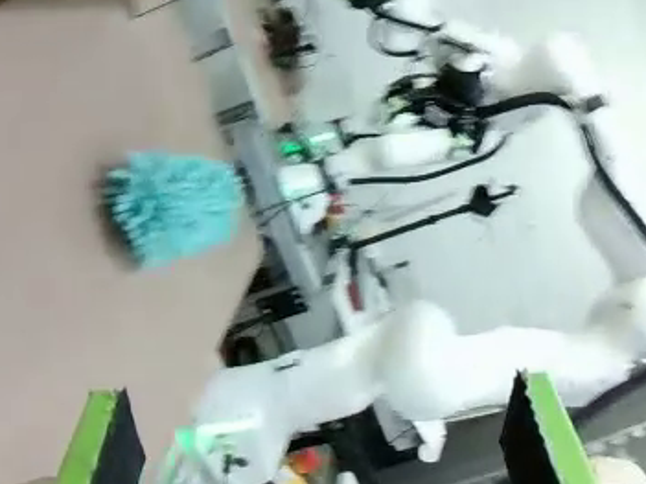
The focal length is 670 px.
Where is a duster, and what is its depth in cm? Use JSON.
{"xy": [172, 207], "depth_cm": 65.2}
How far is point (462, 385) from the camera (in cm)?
87.5
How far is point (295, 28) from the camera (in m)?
2.481
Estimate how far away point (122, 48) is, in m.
0.744
